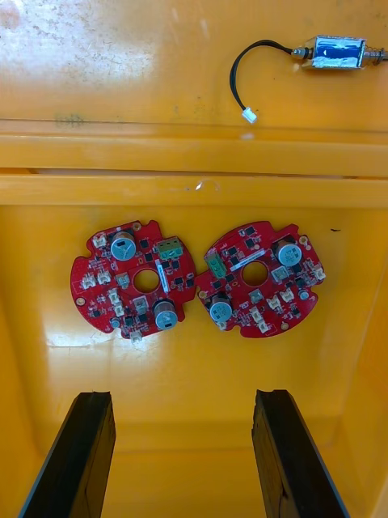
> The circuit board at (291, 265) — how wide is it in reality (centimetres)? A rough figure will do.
9 centimetres
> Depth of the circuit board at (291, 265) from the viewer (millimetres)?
217 millimetres
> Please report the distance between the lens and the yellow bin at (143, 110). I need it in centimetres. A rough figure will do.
20 centimetres
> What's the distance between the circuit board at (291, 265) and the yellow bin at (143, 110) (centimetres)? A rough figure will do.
14 centimetres
